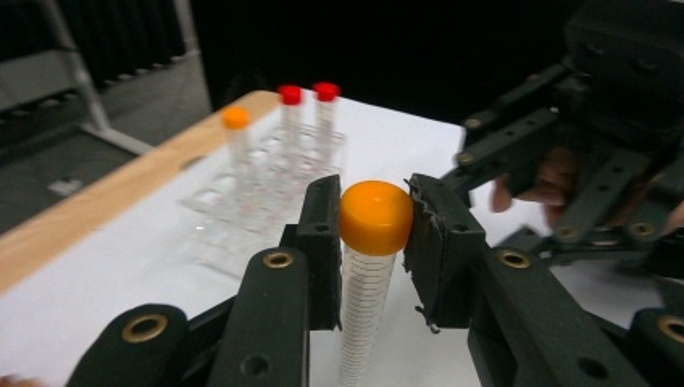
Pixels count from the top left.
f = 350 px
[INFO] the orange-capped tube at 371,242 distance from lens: 3.4 inches.
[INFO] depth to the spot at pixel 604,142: 6.0 inches.
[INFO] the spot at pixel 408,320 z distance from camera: 11.1 inches.
